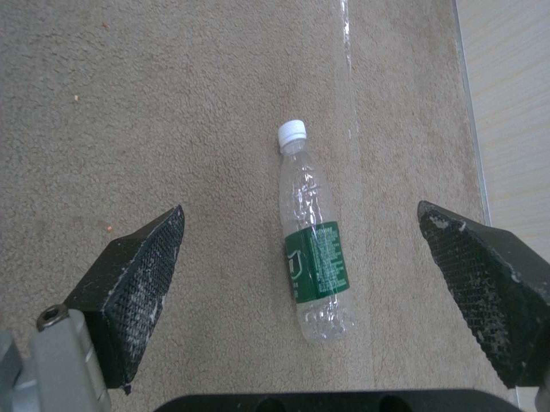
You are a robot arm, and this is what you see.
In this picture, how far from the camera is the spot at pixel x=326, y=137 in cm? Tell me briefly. Close to 37.2 centimeters.
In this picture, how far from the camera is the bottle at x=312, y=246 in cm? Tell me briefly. Close to 27.1 centimeters.
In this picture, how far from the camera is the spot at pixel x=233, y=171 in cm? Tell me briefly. Close to 28.7 centimeters.
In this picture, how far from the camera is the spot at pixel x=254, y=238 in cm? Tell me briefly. Close to 29.0 centimeters.
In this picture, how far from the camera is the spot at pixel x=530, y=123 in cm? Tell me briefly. Close to 57.1 centimeters.
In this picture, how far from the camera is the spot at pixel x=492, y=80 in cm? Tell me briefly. Close to 63.5 centimeters.
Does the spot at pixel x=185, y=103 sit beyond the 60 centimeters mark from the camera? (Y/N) N.
